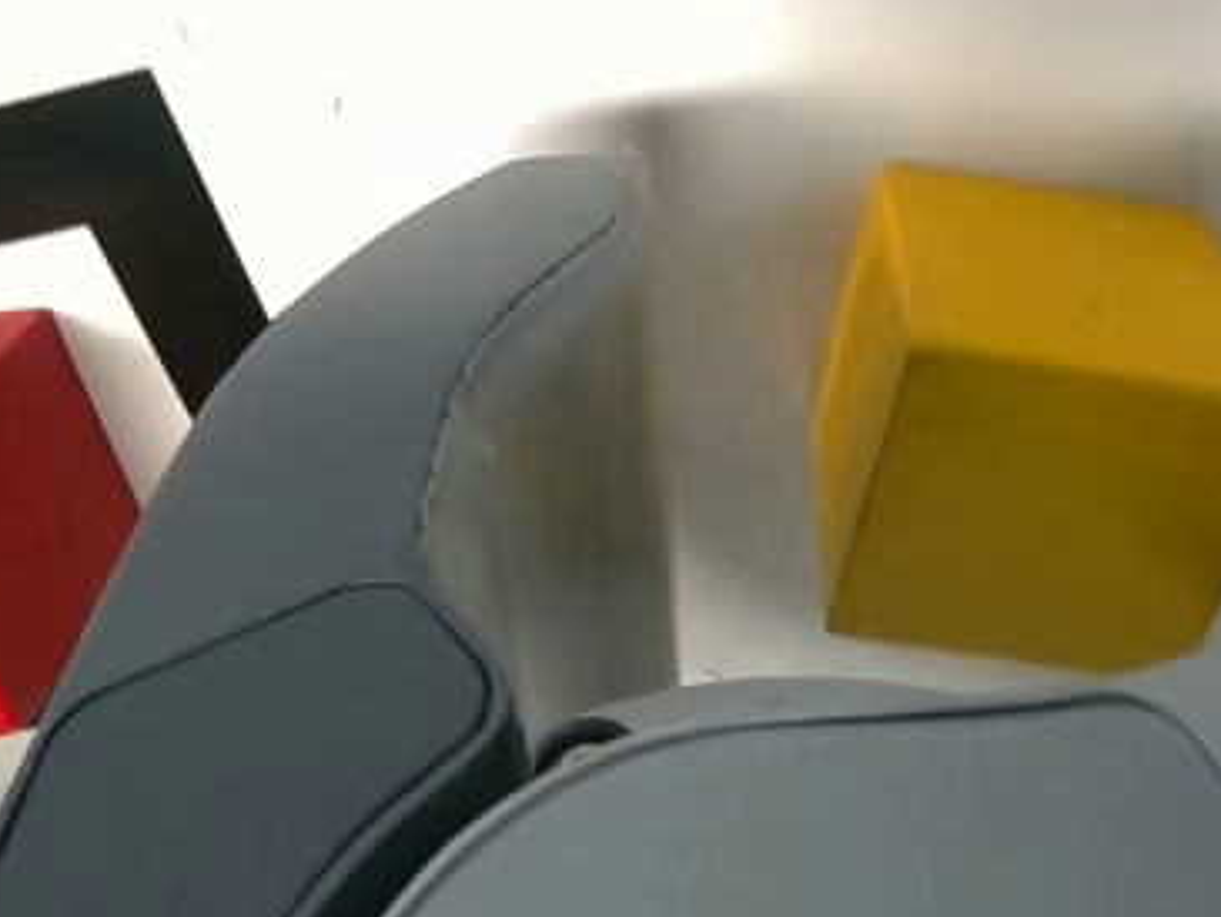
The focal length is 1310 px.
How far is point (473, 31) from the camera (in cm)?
15.3
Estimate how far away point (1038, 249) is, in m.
0.141
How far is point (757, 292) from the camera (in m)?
0.168
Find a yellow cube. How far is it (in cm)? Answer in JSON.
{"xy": [1048, 436], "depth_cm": 12.2}
